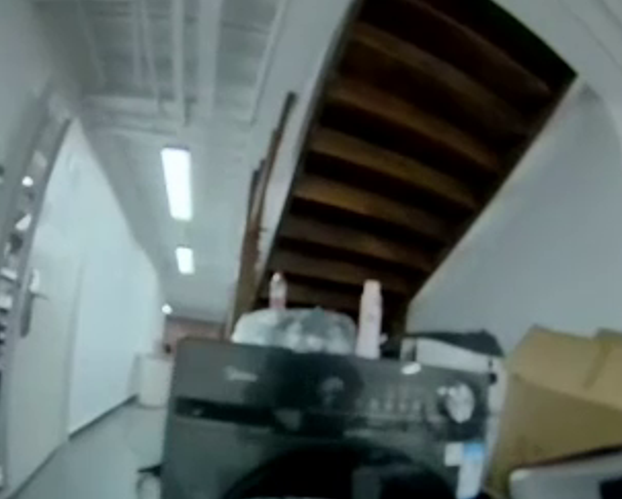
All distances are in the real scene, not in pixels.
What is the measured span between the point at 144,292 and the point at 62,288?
7.711ft

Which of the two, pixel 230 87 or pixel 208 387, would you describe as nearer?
pixel 208 387

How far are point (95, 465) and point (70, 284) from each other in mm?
1200

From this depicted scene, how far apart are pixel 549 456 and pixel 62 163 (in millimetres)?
2380

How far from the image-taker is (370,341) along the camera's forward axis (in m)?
0.733

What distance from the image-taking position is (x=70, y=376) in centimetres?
166.9

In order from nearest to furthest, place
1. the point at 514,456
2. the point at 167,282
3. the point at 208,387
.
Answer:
the point at 208,387, the point at 514,456, the point at 167,282

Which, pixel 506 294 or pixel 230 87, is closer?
pixel 506 294

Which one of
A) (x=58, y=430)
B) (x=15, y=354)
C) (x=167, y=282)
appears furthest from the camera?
(x=167, y=282)

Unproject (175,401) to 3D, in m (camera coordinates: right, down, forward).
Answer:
(-0.195, 0.209, 0.376)

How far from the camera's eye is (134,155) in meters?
2.568

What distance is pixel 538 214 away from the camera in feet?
5.401

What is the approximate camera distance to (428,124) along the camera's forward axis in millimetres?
1674

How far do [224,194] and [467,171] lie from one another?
2139mm

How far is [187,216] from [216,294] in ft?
4.418

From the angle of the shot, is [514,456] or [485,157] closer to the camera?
[514,456]

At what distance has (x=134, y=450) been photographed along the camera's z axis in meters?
1.716

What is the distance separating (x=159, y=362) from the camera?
3401 mm

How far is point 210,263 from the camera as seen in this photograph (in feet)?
13.575

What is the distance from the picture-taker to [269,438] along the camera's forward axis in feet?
1.242

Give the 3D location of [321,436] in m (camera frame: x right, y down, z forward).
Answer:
(0.020, 0.269, 0.395)

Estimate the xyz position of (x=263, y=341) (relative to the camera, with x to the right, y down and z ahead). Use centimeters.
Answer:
(-20.6, 39.9, 130.0)

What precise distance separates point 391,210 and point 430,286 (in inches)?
32.05
